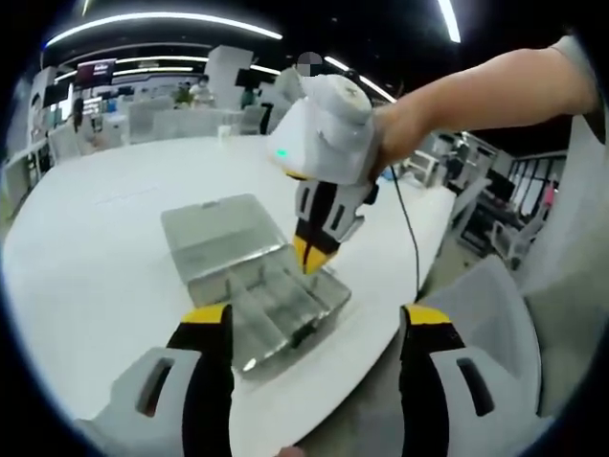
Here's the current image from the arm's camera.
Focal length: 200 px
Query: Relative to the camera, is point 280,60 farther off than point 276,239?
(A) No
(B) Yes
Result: B
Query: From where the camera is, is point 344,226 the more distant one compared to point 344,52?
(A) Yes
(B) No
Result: B
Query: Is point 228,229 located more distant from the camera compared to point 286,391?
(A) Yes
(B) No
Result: A
